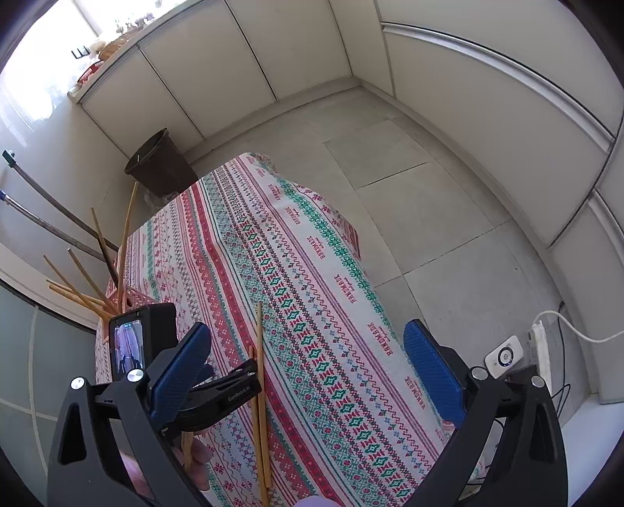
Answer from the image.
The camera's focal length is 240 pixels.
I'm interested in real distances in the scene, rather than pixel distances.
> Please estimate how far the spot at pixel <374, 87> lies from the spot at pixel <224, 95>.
0.662 metres
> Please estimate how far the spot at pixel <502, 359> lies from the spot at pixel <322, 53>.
1.252 metres
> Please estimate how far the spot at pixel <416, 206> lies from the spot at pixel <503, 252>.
0.264 metres
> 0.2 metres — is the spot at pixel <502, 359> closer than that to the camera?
no
